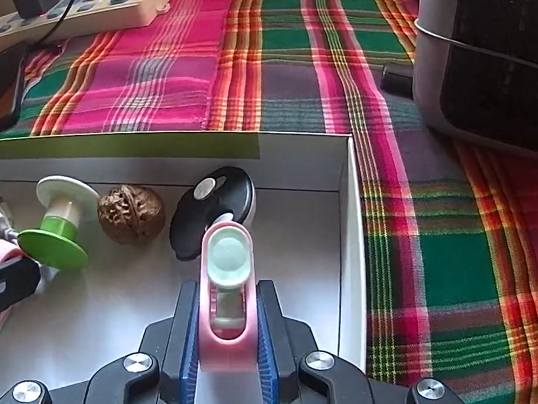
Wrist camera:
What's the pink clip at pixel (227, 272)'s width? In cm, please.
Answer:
About 1.7 cm.
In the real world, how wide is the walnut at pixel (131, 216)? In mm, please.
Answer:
About 29 mm.
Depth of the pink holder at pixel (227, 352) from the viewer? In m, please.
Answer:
About 0.100 m.
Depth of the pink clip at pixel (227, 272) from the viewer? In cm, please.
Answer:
About 11.5 cm.
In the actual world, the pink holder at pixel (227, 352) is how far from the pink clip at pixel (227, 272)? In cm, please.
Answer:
About 2.6 cm.
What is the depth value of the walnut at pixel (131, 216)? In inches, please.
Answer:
About 5.7 in.
